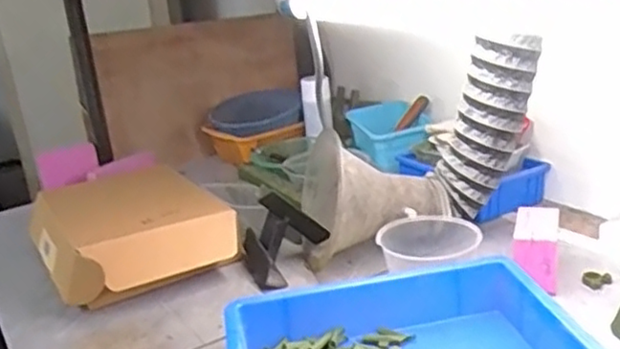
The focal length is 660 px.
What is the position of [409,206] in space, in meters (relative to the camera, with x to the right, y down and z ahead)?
(0.152, 0.049, 1.012)

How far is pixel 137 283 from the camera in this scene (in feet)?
3.20

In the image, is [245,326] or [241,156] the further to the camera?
[241,156]

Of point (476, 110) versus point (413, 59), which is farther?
point (413, 59)

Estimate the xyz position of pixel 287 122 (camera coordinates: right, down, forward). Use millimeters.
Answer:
(-52, -120, 1507)

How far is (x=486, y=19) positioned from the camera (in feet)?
4.15

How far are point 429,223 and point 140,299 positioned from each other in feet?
1.50

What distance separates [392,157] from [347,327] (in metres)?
0.56

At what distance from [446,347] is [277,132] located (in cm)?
78.4

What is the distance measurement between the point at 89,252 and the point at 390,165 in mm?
629

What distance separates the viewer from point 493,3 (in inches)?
48.16

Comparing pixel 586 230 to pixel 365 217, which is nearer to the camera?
pixel 365 217

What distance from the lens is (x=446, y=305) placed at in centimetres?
84.8

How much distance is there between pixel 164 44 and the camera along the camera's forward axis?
4.782ft

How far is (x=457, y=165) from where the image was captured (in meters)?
1.01

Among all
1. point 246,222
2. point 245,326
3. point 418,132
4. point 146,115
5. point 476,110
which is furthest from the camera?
point 146,115

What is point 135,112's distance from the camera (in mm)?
1471

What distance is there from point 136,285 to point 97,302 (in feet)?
0.20

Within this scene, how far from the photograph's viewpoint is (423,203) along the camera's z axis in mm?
1025

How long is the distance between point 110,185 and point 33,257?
173 mm

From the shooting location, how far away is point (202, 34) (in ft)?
4.94

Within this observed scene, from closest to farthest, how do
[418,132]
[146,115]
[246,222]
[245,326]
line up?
[245,326]
[246,222]
[418,132]
[146,115]

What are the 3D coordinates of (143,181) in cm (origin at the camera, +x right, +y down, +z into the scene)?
(-28.6, 1.2, 112.6)
